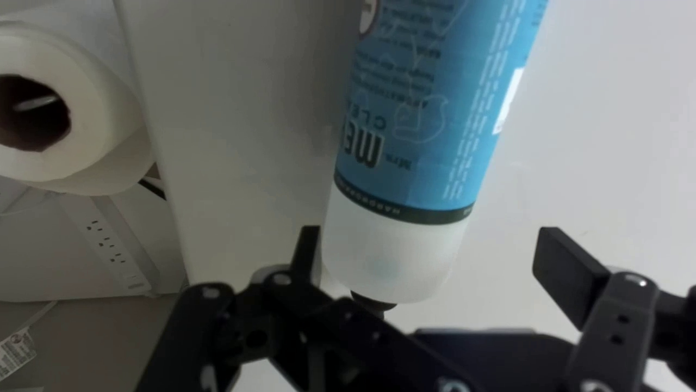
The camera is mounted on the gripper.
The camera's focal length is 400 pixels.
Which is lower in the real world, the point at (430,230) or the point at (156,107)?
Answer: the point at (156,107)
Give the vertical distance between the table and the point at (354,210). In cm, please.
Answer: approx. 5.0 centimeters
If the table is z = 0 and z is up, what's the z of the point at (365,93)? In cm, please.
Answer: approx. 4.5 centimeters
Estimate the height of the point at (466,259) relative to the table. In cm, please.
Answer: approx. 0.0 centimeters
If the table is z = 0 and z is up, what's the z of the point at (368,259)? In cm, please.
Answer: approx. 5.4 centimeters
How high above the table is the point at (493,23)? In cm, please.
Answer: approx. 5.8 centimeters
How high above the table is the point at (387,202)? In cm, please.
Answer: approx. 5.7 centimeters
